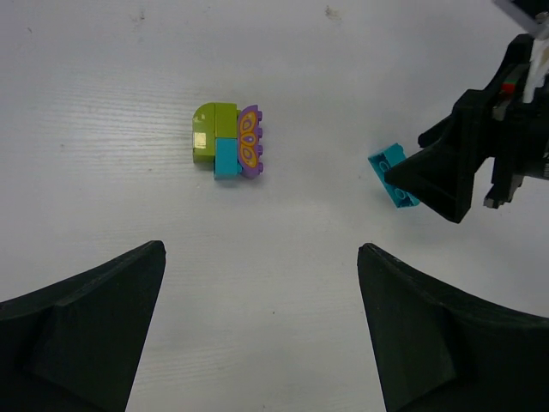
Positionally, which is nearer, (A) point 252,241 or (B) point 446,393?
(B) point 446,393

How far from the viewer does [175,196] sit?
309 millimetres

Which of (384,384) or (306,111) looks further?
(306,111)

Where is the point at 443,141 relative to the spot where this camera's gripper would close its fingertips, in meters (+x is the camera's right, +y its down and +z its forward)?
(0.125, -0.065, 0.081)

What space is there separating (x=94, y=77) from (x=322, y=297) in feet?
0.974

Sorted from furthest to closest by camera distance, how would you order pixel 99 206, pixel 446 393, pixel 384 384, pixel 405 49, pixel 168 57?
pixel 405 49 → pixel 168 57 → pixel 99 206 → pixel 384 384 → pixel 446 393

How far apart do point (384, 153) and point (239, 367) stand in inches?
9.73

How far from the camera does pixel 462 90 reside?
15.16 inches

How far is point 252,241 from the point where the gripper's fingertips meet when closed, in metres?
0.173

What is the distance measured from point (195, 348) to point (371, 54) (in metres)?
0.350

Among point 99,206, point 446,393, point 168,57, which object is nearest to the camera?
point 446,393

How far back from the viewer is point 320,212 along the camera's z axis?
33.8 centimetres

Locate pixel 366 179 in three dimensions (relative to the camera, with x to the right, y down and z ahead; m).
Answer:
(0.100, -0.033, 0.352)

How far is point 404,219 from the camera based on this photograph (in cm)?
35.9

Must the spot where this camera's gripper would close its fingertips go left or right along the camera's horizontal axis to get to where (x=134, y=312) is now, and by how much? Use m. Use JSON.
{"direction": "left", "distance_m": 0.043}

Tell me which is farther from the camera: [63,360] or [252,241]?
[252,241]

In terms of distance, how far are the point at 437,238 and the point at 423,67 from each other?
0.632 feet

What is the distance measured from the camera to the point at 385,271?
0.366 feet

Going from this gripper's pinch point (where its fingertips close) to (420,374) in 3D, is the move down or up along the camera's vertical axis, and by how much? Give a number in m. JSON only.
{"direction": "down", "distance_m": 0.025}

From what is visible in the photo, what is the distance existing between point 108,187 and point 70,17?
0.158 metres

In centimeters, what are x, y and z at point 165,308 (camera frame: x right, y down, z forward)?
(-9.5, 8.8, 30.1)

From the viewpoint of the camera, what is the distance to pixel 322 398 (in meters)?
0.328

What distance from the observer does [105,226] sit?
29.4cm

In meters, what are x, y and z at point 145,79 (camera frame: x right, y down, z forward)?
(-0.117, -0.122, 0.309)

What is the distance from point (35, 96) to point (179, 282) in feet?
0.675

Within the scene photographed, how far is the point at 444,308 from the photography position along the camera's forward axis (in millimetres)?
77

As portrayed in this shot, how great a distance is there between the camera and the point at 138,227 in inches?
11.81
